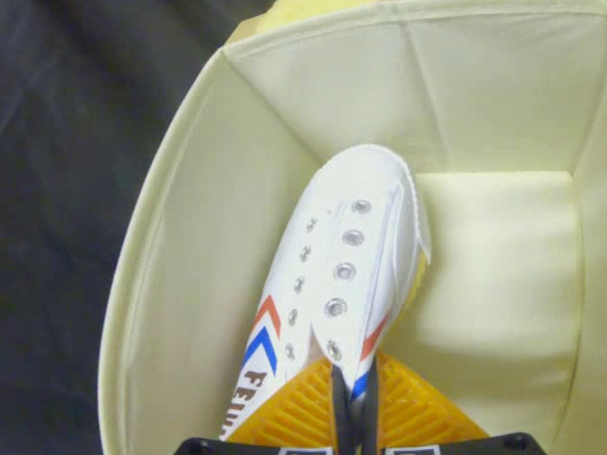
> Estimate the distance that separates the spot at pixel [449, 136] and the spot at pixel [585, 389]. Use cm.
19.7
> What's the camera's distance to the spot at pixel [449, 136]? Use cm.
18.7
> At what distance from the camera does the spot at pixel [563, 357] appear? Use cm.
15.7
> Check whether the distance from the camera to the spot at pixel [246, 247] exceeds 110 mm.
yes
